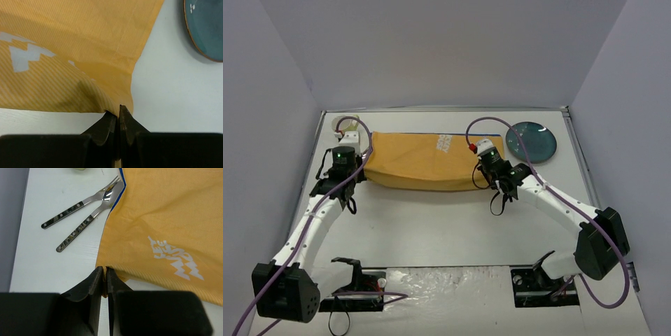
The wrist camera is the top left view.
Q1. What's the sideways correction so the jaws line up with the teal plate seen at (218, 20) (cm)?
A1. Right by 20.0 cm.

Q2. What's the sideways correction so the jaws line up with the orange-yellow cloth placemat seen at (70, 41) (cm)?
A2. Left by 5.8 cm.

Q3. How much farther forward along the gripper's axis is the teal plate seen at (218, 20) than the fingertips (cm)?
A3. About 22.8 cm.

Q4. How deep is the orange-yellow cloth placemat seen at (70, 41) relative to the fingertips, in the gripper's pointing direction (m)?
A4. About 0.086 m.

